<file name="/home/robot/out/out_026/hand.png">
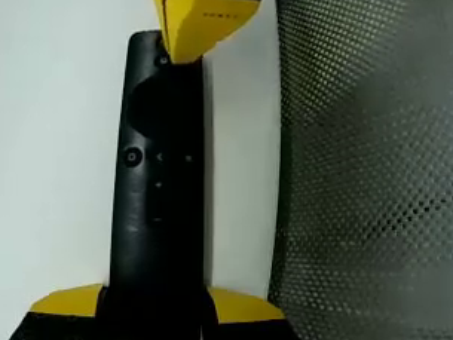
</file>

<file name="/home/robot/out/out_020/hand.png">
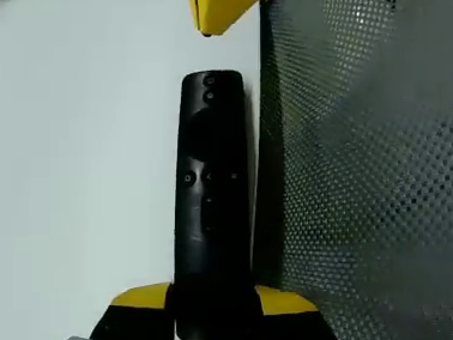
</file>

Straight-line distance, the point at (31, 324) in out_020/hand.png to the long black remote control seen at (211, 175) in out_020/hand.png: 0.176m.
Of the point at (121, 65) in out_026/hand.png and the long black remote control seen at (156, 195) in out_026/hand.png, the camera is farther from the point at (121, 65) in out_026/hand.png.
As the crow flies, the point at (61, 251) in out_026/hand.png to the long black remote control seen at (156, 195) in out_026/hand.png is 0.056m.
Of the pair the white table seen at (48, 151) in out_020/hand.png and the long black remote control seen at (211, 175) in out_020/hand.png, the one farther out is the white table.
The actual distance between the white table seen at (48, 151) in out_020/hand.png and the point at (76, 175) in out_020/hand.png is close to 0.037m.
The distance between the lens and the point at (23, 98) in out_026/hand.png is 0.138m.
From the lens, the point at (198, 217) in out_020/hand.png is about 0.117m away.
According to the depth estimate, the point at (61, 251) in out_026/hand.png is 0.126m from the camera.
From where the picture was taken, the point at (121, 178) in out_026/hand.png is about 0.118m away.
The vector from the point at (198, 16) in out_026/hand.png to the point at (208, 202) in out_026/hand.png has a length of 0.080m.
